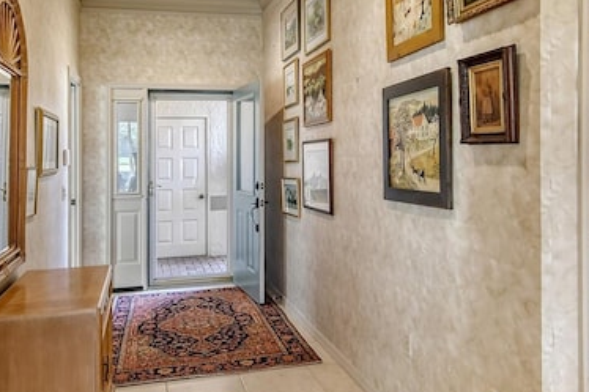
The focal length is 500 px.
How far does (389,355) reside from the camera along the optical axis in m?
2.70

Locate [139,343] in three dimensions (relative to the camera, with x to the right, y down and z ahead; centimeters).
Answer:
(-116, 110, 372)

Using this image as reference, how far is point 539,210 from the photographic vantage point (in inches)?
65.1

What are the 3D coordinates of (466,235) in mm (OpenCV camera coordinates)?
(686, 154, 2038)

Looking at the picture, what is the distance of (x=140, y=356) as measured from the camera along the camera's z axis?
349 centimetres

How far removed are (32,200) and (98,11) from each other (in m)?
2.81

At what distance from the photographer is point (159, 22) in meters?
5.06

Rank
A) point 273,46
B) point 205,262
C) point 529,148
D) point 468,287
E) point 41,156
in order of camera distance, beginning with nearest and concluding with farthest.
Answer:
1. point 529,148
2. point 468,287
3. point 41,156
4. point 273,46
5. point 205,262

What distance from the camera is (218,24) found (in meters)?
5.20

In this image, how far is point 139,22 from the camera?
500 cm

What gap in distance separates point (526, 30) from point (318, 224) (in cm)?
227

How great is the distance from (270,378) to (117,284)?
2.57 meters

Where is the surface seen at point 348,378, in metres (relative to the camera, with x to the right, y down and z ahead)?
(0.33, 1.13, 3.19)

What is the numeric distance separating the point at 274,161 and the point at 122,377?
8.06 feet

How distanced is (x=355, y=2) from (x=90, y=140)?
3205 millimetres

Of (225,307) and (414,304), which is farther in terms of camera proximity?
(225,307)

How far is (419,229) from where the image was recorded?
7.80 ft

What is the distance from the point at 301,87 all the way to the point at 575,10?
2.51m

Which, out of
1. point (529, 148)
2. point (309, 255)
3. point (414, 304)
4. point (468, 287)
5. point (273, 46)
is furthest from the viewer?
point (273, 46)

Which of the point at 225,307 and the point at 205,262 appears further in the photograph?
the point at 205,262

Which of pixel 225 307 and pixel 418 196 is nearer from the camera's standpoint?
pixel 418 196

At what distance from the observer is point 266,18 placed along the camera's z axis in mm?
5104

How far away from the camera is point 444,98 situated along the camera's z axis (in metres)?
2.13
